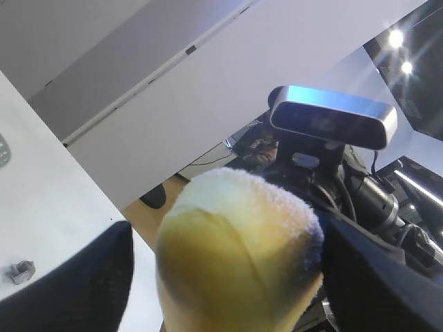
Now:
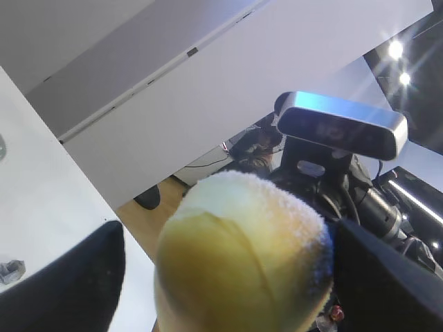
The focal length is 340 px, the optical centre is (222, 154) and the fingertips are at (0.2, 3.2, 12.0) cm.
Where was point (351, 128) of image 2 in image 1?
[342, 119]
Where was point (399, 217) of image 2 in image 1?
[396, 205]
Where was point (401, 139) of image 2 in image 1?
[390, 128]
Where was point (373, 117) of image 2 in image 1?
[362, 108]
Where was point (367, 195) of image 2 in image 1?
[363, 184]
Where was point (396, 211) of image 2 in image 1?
[394, 199]
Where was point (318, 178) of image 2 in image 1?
[313, 169]
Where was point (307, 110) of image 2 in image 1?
[300, 104]
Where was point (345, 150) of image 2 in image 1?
[337, 141]
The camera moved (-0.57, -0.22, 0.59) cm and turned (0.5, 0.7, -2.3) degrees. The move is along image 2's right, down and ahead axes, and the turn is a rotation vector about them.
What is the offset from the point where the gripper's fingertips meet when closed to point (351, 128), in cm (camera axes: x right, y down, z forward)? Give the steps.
Match in image 1: (342, 119)
Lens distortion: small
Corrected for the turn = (342, 119) rotated by (-0.5, -0.7, 2.3) degrees = (338, 127)
Parallax in x = 338 − 351 = -13 px
Pixels from centre = 338 − 222 = 116 px
Depth = (focal length × move right − pixels from centre × move ahead) ÷ parallax = (340 × (-0.57) − 116 × 0.59) ÷ (-13) = (-193.8 − 68.44) ÷ (-13) = -262.24 ÷ (-13) = 20.2 cm
Right of the camera = (x − centre x) × depth ÷ focal length = (351 − 222) × 20.2 ÷ 340 = 7.7 cm
Down from the camera = (y − centre y) × depth ÷ focal length = (128 − 154) × 20.2 ÷ 340 = -1.5 cm
From the fingertips = (right, down, depth) − fingertips = (7.7, -1.5, 20.2) − (0.2, 3.2, 12.0) = (7.5, -4.7, 8.2) cm
Would the fingertips close on that exact spot? no
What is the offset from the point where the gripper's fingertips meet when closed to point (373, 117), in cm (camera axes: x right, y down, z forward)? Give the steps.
Match in image 1: (362, 108)
Lens distortion: small
Corrected for the turn = (362, 108) rotated by (-0.5, -0.7, 2.3) degrees = (359, 117)
Parallax in x = 359 − 373 = -14 px
Pixels from centre = 359 − 222 = 137 px
Depth = (focal length × move right − pixels from centre × move ahead) ÷ parallax = (340 × (-0.57) − 137 × 0.59) ÷ (-14) = (-193.8 − 80.83) ÷ (-14) = -274.63 ÷ (-14) = 19.6 cm
Right of the camera = (x − centre x) × depth ÷ focal length = (373 − 222) × 19.6 ÷ 340 = 8.7 cm
Down from the camera = (y − centre y) × depth ÷ focal length = (117 − 154) × 19.6 ÷ 340 = -2.1 cm
From the fingertips = (right, down, depth) − fingertips = (8.7, -2.1, 19.6) − (0.2, 3.2, 12.0) = (8.5, -5.3, 7.6) cm
Would the fingertips close on that exact spot? no
